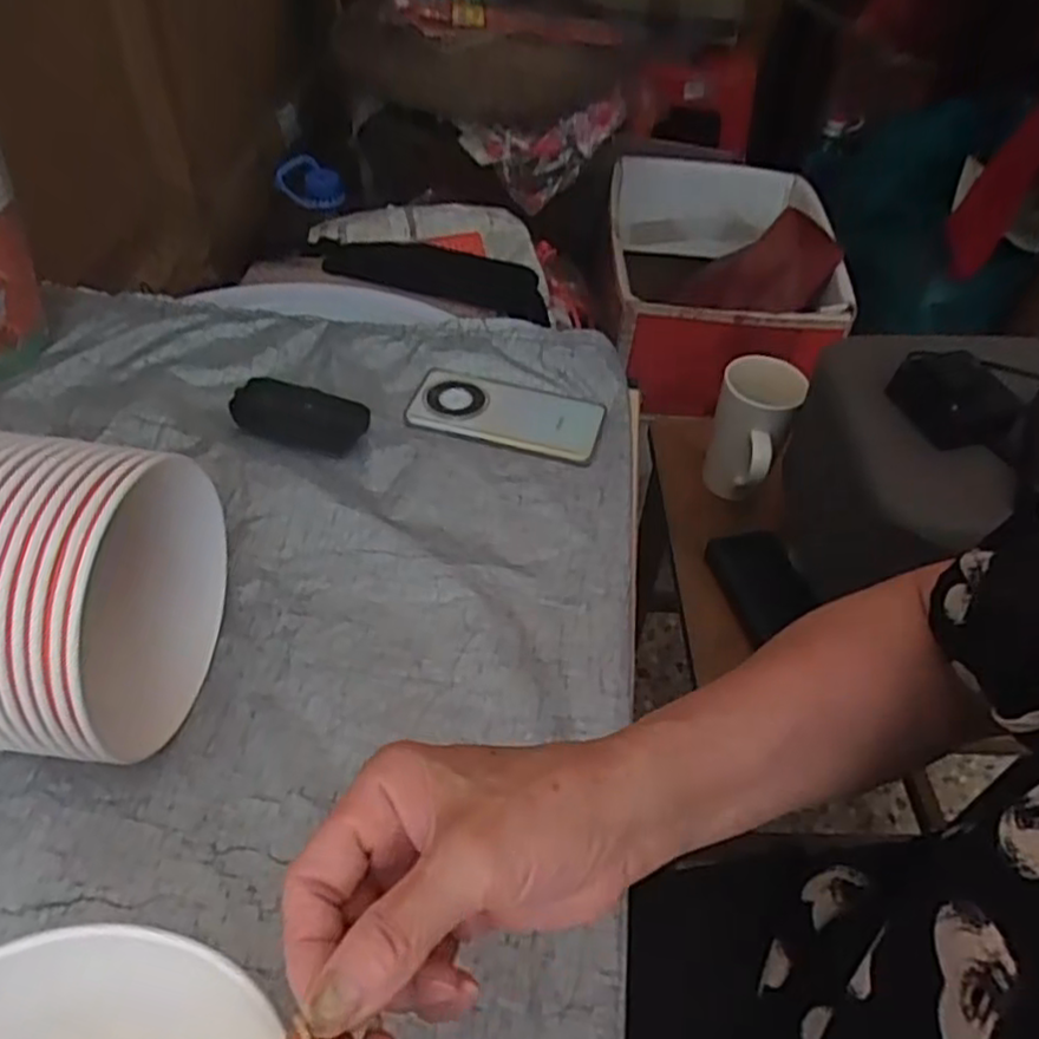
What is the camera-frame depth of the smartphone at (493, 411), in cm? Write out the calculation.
Opposite edges: (414, 395), (599, 437)
Real size across the line of sight ≈ 16.3 cm
Size in the image = √((599 - 414)² + (437 - 395)²) = 190 px
Focal length ≈ 800 px
Distance = focal length · real size / size in the image = 800 · 16.3 / 190 = 68.6 cm
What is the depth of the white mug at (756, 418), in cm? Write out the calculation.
Opposite edges: (771, 356), (735, 500)
Real size across the line of sight ≈ 15.6 cm
Size in the image = √((771 - 735)² + (500 - 356)²) = 148 px
Distance = focal length · real size / size in the image = 800 · 15.6 / 148 = 84.3 cm
